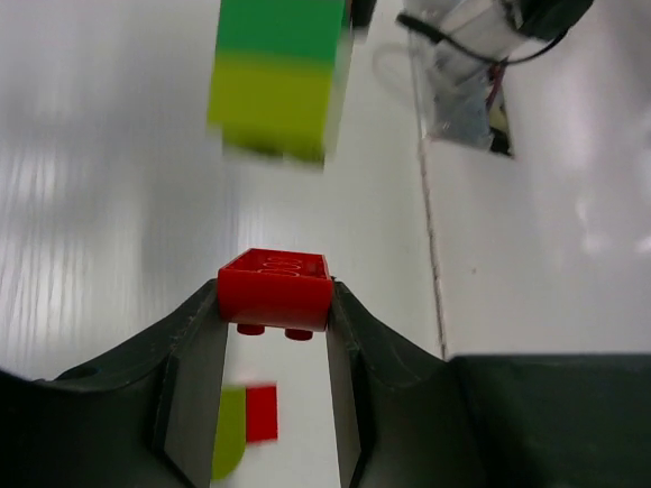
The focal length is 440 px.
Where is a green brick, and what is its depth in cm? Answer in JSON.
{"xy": [265, 18], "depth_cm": 11.1}
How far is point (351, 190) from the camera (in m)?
0.351
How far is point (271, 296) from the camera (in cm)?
12.6
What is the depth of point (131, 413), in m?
0.061
